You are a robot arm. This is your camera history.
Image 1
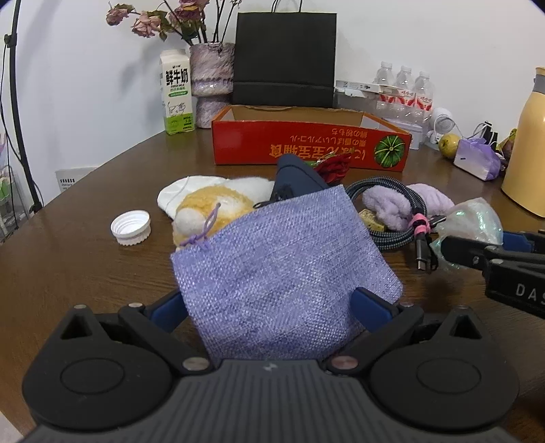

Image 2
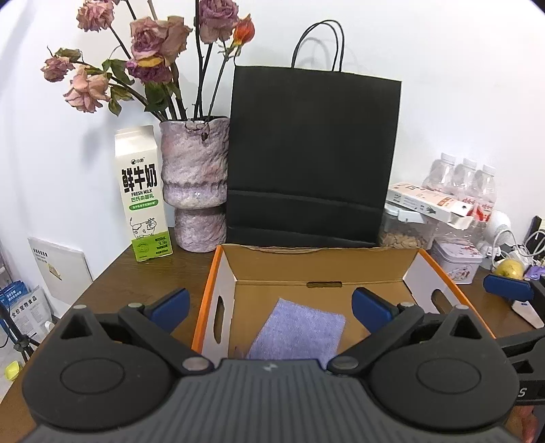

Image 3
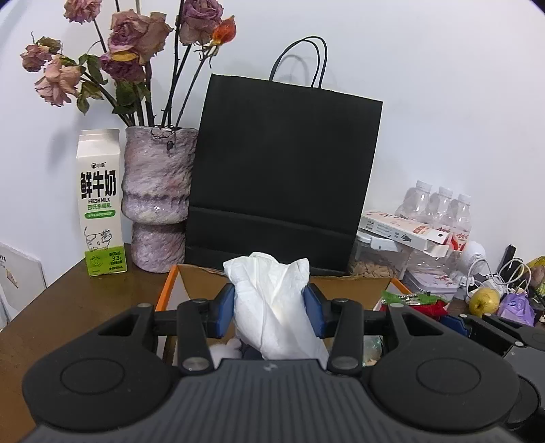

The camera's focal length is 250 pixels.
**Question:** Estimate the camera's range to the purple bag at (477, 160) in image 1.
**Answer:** roughly 0.428 m

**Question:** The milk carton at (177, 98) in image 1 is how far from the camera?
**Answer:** roughly 0.561 m

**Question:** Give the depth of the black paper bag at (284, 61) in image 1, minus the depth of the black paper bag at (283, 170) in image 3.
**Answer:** 0.180 m

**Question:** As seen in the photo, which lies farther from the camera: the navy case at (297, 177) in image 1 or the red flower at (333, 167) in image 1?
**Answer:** the red flower

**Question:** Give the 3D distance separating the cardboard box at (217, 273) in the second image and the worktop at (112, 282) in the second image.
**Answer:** roughly 0.212 m

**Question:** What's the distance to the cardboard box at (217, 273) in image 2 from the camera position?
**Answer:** roughly 0.310 m

